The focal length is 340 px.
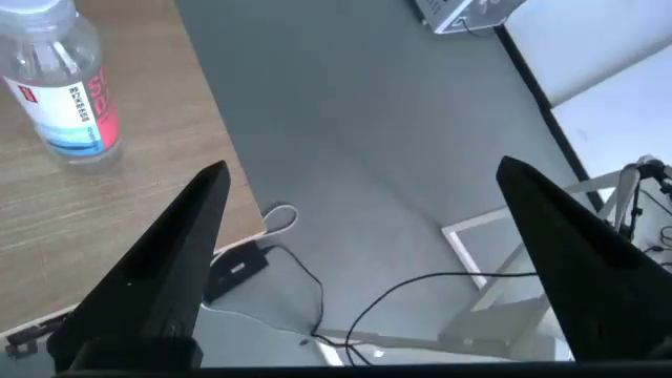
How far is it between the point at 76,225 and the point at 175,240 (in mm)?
315

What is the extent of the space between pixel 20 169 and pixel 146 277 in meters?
0.35

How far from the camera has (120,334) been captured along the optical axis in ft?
0.22

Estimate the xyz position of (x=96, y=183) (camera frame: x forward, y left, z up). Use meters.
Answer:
(0.345, 0.243, 0.004)

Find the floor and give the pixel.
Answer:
(366, 95)

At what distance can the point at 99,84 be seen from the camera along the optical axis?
0.24 meters

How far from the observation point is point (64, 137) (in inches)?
10.53

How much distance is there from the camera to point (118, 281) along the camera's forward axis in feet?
0.25

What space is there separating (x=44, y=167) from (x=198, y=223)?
33.5 cm

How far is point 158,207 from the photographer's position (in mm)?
361

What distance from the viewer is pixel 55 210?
322mm

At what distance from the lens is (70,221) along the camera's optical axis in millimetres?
325

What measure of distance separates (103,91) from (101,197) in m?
0.14

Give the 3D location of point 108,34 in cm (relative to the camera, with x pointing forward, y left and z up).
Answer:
(39.1, 26.1, 17.6)

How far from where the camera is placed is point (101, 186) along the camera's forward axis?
345 mm
